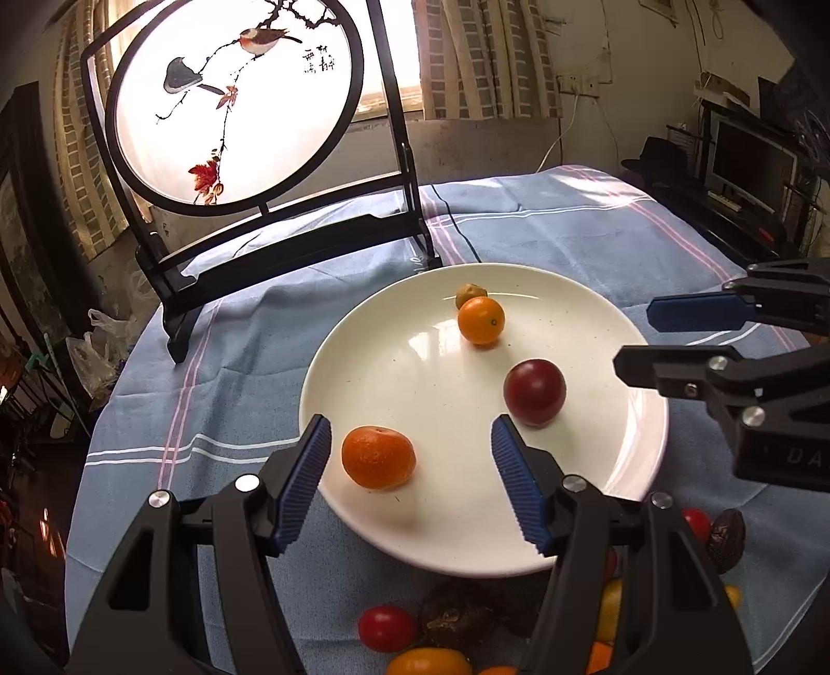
After mirroring the image horizontally, which of the two has the larger x coordinate, the red tomato at 534,385 or the large orange mandarin at 378,458?
A. the large orange mandarin
B. the red tomato
A
To widen the gap between the red tomato at 534,385 and the large orange mandarin at 378,458 by nudging only the large orange mandarin at 378,458, which side of the large orange mandarin at 378,458 do you touch, left or right, in the camera's view?
A. right
B. left
A
